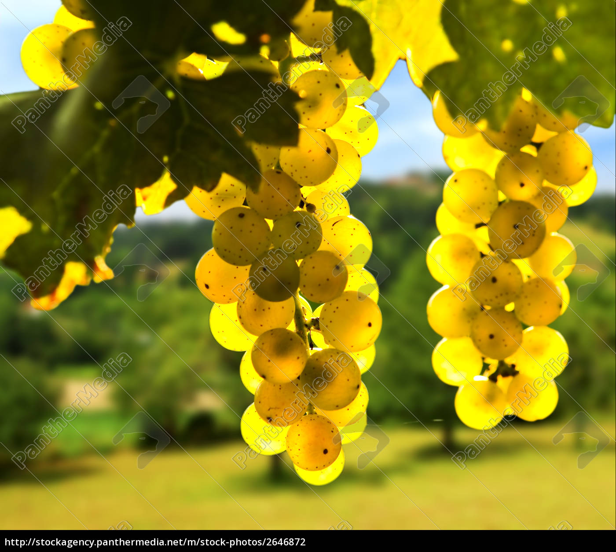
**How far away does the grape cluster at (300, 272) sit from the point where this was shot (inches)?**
About 8.5 in from the camera.

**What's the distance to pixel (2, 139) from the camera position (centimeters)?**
It's 20.0 cm away.

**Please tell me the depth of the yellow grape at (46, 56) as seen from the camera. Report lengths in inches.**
The yellow grape at (46, 56) sits about 8.4 in away.

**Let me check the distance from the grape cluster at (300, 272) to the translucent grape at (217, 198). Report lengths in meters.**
That's roughly 0.029 m.

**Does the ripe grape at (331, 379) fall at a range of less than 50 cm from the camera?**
Yep.

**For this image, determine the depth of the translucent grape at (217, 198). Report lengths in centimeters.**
21.8 cm, roughly.

